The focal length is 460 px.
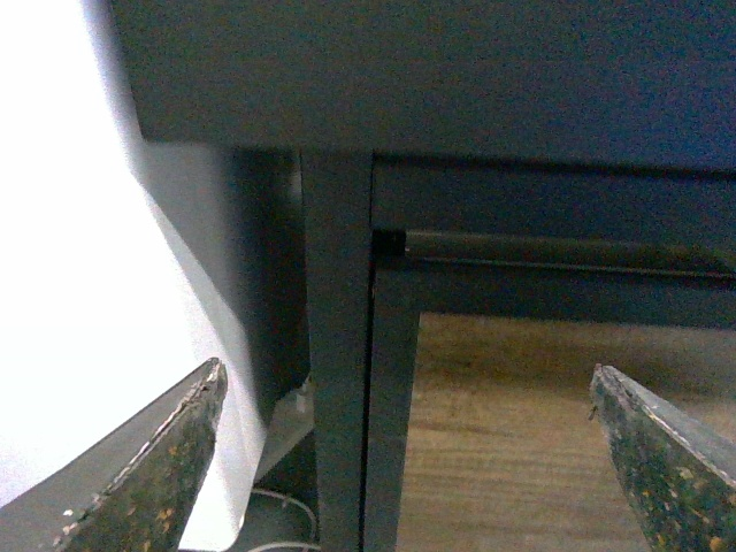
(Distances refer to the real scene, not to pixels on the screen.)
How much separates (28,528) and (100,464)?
0.011 m

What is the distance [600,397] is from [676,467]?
23 mm

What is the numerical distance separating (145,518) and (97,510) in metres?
0.013

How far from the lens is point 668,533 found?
0.079 m

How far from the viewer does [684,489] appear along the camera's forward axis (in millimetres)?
75

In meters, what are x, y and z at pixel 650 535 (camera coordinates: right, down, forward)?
(0.052, 0.046, 0.083)

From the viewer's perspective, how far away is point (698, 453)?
7.2 cm

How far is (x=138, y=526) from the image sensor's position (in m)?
0.070

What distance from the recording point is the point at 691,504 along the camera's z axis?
0.241ft

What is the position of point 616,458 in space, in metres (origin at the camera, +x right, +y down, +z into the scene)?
(0.050, 0.036, 0.091)

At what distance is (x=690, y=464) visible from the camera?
74 millimetres

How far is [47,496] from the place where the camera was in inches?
2.41

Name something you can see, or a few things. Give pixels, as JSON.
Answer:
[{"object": "wood-grain base panel", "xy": [506, 438]}, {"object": "black corner post", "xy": [336, 367]}]

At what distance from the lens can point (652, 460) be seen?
8.2 cm
